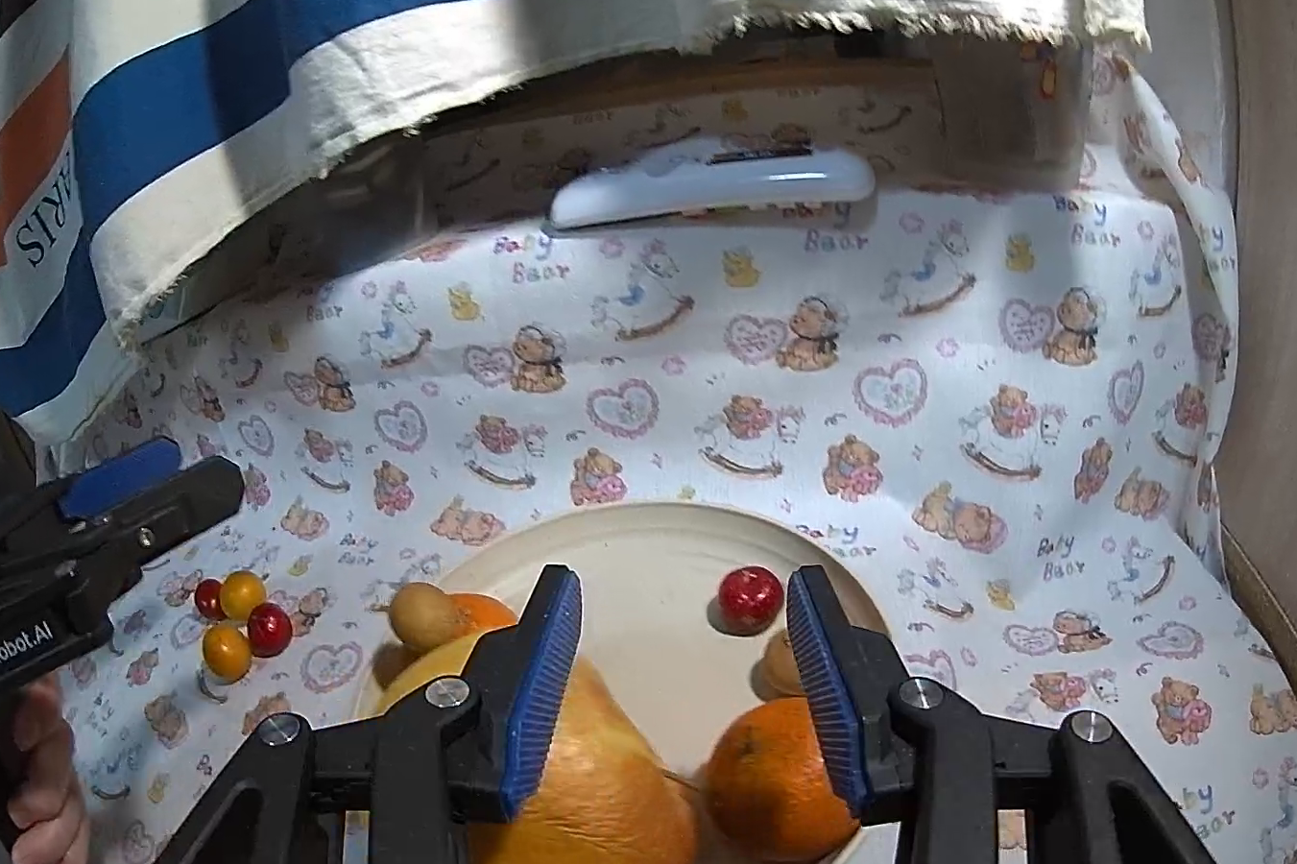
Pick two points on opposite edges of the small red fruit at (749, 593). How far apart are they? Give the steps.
True size ≈ 2.6 cm
Opposite edges: (742, 567), (761, 631)
Size in the image = √((761 - 742)² + (631 - 567)²) = 67 px
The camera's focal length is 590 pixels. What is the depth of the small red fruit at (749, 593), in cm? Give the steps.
Depth = focal length × true size / size in the image = 590 × 2.6 / 67 = 22.9 cm
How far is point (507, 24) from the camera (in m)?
0.203
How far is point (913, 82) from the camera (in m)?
0.303
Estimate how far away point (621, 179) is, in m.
0.236
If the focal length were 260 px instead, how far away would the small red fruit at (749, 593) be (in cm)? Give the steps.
Depth = focal length × true size / size in the image = 260 × 2.6 / 67 = 10.1 cm
